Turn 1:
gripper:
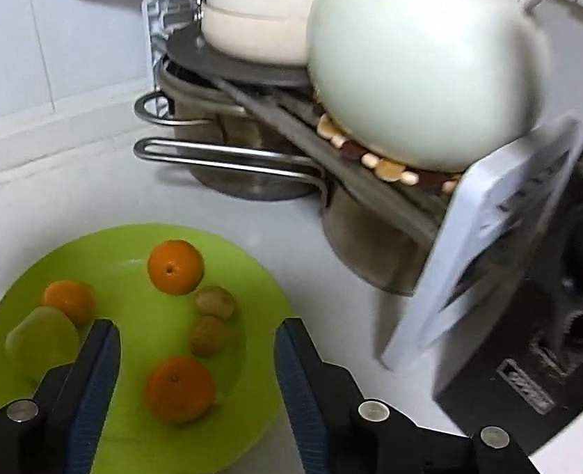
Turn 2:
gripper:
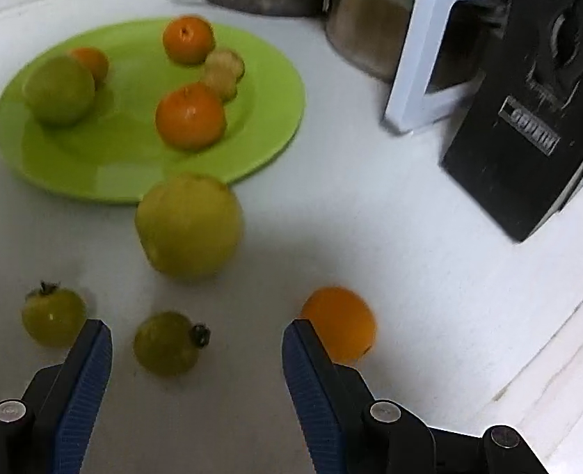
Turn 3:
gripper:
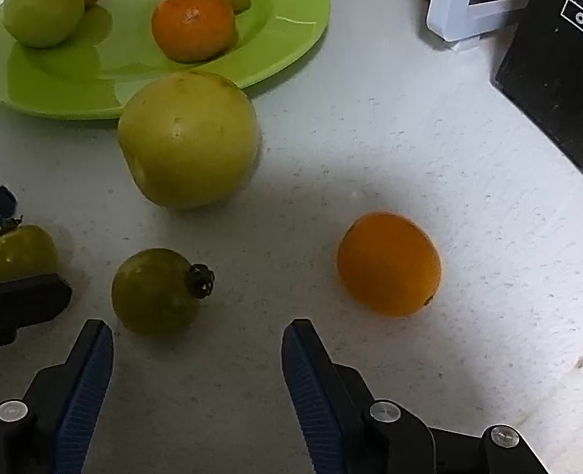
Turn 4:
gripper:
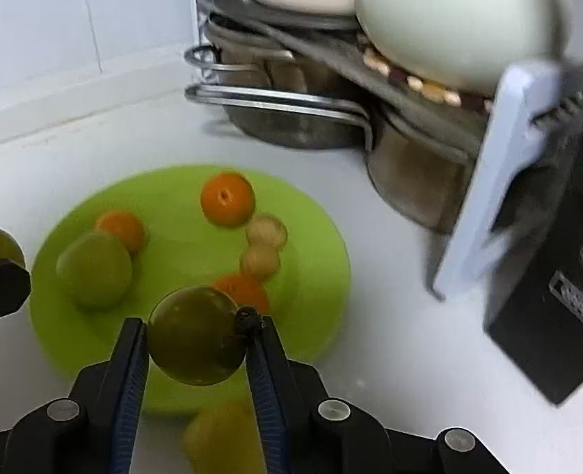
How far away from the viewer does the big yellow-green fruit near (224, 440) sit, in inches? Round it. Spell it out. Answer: Seven inches
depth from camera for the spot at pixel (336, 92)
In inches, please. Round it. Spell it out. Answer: Fifteen inches
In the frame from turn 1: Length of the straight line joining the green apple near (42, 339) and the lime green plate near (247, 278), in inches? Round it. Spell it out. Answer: Six inches
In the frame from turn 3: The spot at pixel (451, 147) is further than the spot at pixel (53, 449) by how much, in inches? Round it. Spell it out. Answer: Five inches
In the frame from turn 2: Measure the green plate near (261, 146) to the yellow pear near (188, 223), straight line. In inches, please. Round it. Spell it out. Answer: Four inches
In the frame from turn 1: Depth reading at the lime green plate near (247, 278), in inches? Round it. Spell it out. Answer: Thirteen inches
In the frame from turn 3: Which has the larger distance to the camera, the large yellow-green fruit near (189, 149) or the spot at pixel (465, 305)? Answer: The spot at pixel (465, 305)
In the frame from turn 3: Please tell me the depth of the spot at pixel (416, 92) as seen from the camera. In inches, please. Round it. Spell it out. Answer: Nine inches
